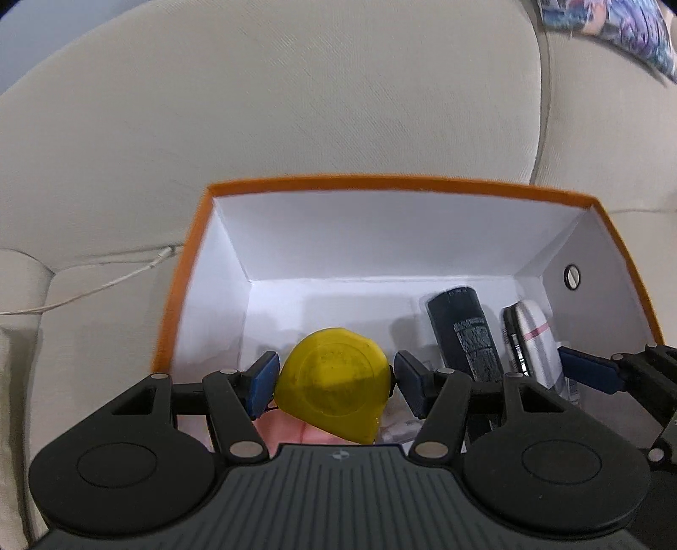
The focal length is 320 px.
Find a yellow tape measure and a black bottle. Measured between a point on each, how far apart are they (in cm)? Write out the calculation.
Yellow tape measure: pixel (332, 381), depth ~ 12.9 cm
Black bottle: pixel (463, 334), depth ~ 21.9 cm
Difference across the image ~ 9.5 cm
Depth difference = 21.9 - 12.9 = 9.0 cm
Straight-line distance = sqrt(difference across the image**2 + depth difference**2) = sqrt(9.5**2 + 9.0**2) = 13.1 cm
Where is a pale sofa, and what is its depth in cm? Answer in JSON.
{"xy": [296, 106], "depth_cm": 27.0}
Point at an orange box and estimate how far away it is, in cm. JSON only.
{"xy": [423, 186], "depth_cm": 19.1}
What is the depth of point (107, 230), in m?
0.32
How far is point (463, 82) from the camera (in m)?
0.27
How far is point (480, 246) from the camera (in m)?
0.24
